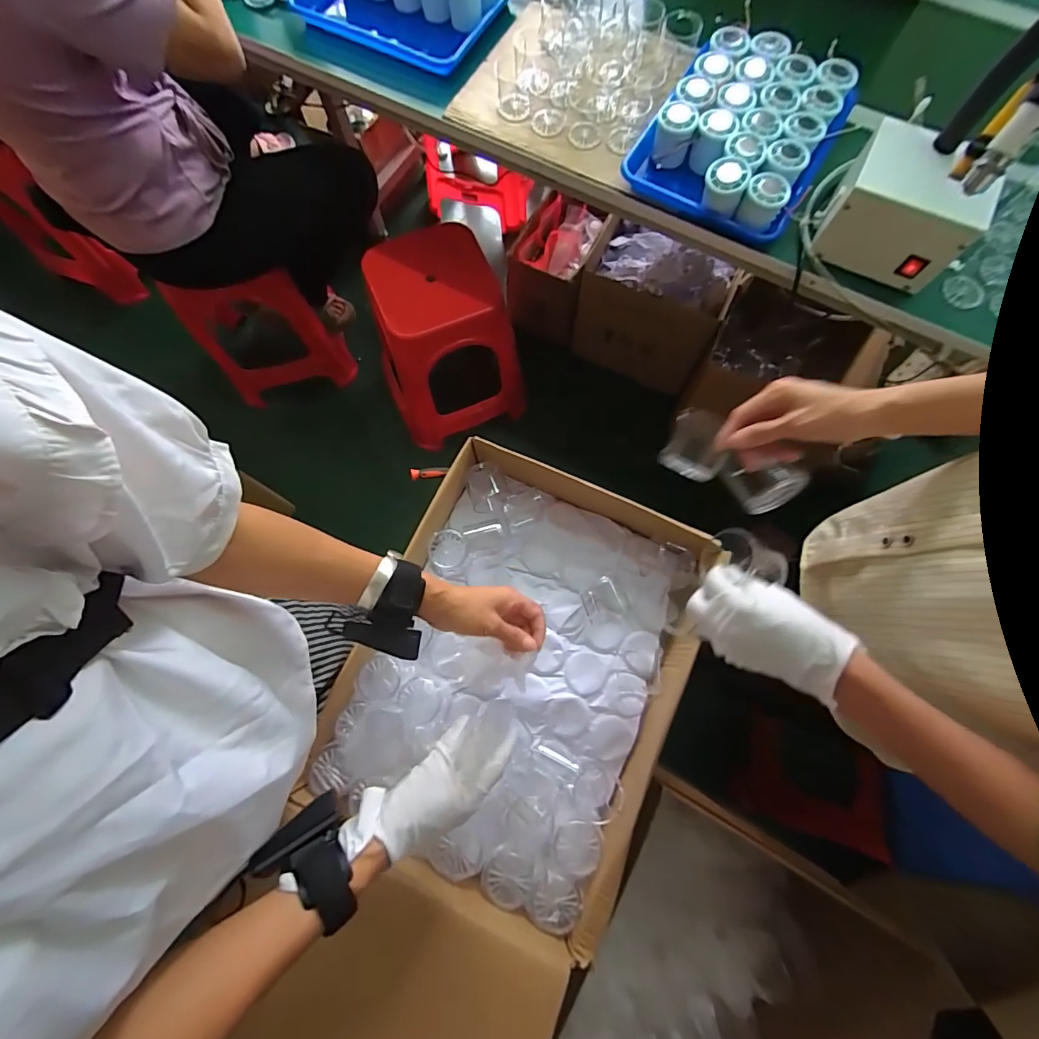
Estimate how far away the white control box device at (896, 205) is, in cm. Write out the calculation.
Endpoints: (931, 129), (836, 267)
True size ≈ 22.4 cm
Size in the image = √((931 − 836)² + (267 − 129)²) = 168 px
Focal length ≈ 460 px
Depth = focal length × true size / size in the image = 460 × 22.4 / 168 = 61.3 cm
